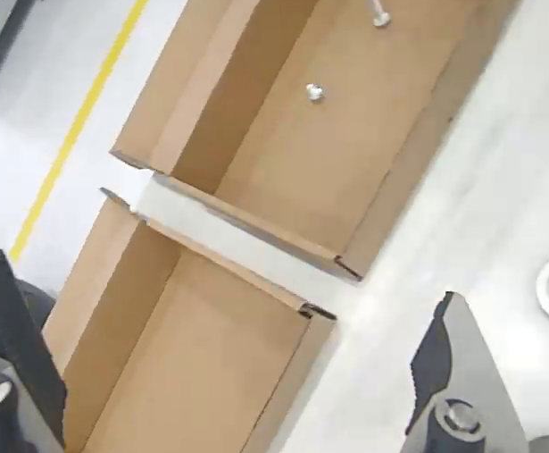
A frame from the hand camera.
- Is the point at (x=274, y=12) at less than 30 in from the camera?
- yes
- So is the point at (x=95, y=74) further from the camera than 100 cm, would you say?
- yes
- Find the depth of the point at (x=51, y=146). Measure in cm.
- 204.1 cm from the camera.
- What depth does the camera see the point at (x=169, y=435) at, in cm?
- Approximately 41.0 cm.
